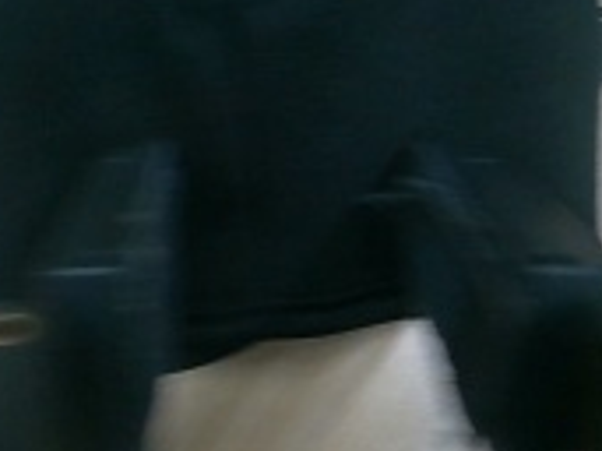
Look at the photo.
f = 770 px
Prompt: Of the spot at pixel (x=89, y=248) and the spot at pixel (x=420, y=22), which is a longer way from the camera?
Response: the spot at pixel (x=420, y=22)

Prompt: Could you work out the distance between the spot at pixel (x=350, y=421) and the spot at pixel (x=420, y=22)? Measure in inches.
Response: about 2.2 inches

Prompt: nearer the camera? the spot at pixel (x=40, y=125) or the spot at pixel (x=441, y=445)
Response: the spot at pixel (x=40, y=125)

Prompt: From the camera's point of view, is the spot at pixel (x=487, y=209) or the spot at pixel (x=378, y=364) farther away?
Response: the spot at pixel (x=378, y=364)

